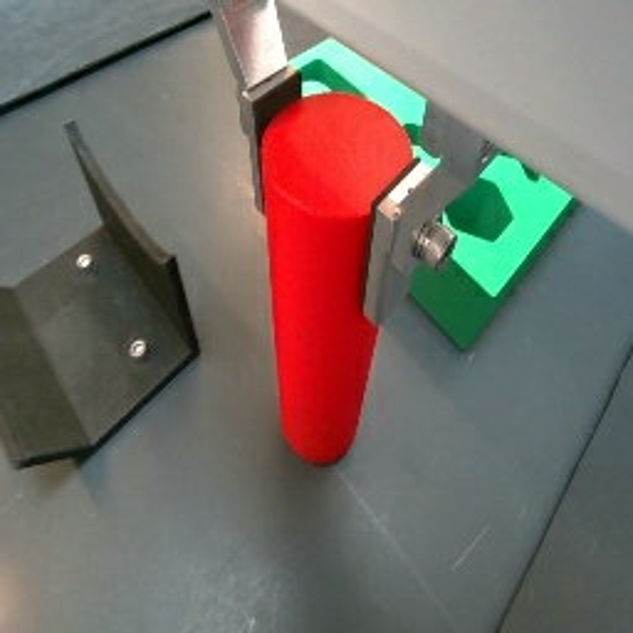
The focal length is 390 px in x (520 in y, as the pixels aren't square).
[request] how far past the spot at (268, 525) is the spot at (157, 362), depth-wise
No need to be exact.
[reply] 3 centimeters
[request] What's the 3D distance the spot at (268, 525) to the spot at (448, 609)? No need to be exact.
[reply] 10 centimeters
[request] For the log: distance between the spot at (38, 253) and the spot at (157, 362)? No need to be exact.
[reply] 13 centimeters
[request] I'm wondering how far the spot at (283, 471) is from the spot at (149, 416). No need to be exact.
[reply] 9 centimeters
